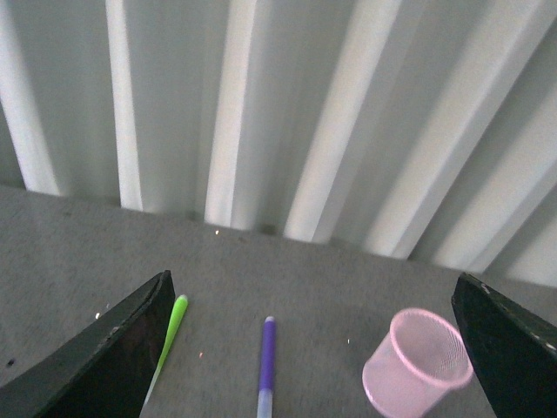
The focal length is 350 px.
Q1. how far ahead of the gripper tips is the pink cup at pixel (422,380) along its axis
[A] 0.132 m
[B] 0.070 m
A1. [A] 0.132 m

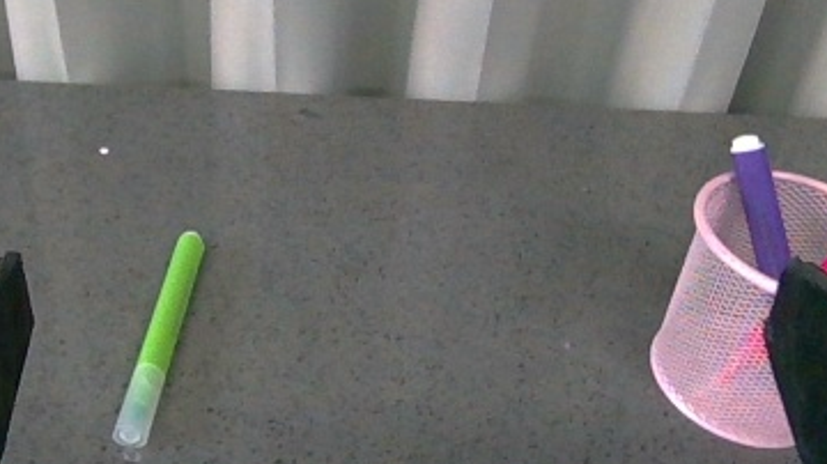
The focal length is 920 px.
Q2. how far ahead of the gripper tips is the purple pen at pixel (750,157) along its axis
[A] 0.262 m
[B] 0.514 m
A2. [A] 0.262 m

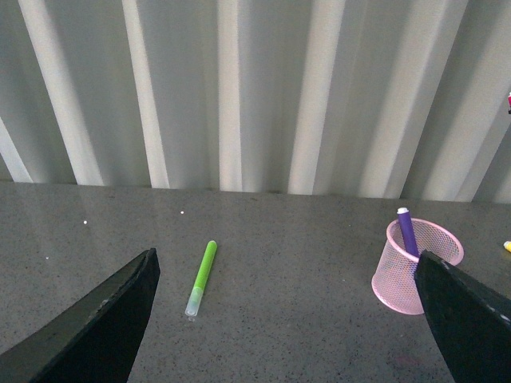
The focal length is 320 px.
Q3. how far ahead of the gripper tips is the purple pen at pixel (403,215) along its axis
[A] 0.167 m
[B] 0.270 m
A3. [B] 0.270 m

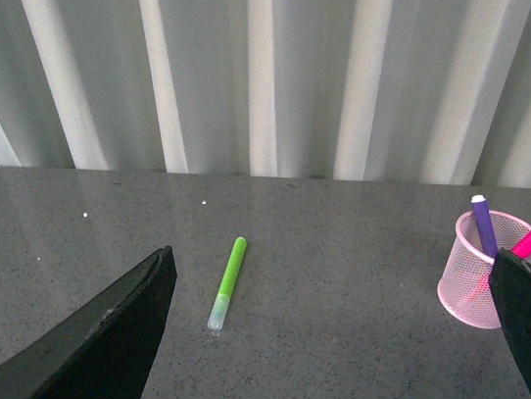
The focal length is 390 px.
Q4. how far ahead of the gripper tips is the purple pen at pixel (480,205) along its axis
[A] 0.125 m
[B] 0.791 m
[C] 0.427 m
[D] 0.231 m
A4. [D] 0.231 m

